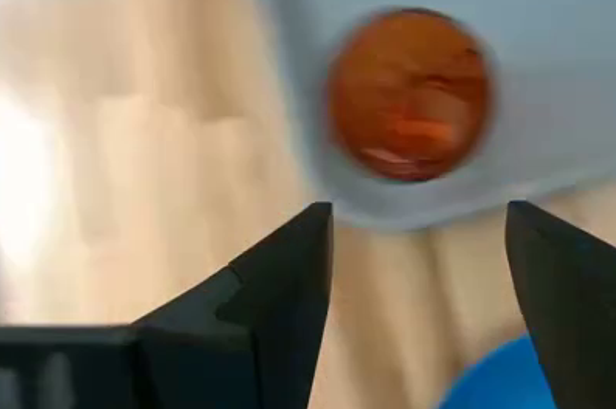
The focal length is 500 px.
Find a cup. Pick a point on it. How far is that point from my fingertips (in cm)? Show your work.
Where the fingertips would meet: pixel (427, 226), depth ≈ 11.0 cm
Cup: pixel (408, 90), depth ≈ 26.7 cm
Forward = object depth - fingertip depth = 26.7 - 11.0 = 15.7 cm
Right of the fingertips ≈ 0.5 cm
Down from the fingertips ≈ -4.5 cm
Total distance = √(forward² + right² + down²) = √(15.7² + 0.5² + (-4.5)²) = 16.3 cm
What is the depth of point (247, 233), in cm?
39.7
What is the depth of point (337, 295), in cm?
37.8
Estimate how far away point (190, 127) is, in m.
0.416
